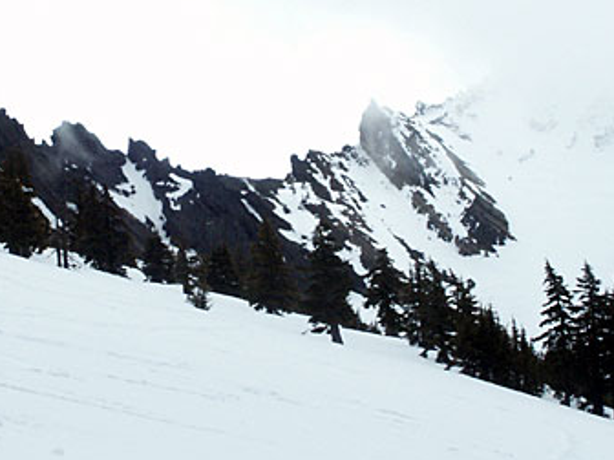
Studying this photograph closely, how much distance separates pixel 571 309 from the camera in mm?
54538

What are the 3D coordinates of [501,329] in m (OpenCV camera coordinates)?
(13.78, 6.92, 60.40)

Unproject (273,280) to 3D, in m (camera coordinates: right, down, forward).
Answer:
(-2.70, 3.58, 56.51)

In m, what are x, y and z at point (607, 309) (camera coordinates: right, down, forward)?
(18.35, 4.57, 52.67)

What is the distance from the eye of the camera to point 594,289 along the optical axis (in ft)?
175

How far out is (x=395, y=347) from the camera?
58.8 metres

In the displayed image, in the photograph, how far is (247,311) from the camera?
55296mm

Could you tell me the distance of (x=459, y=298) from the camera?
61619mm

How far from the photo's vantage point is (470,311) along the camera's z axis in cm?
5948

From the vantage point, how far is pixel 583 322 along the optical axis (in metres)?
53.6

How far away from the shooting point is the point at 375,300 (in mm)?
66619

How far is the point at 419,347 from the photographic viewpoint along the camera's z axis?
62864mm
